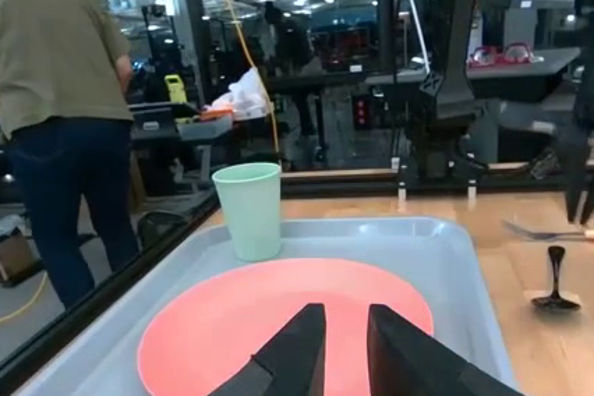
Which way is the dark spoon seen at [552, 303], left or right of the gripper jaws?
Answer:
right
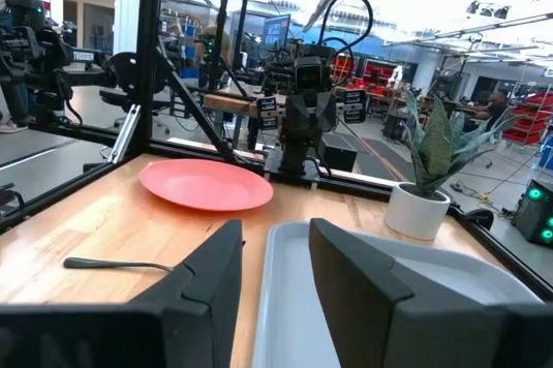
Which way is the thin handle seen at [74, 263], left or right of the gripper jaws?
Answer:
left
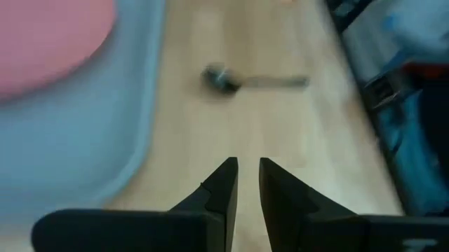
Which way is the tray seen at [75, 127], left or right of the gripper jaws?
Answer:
left
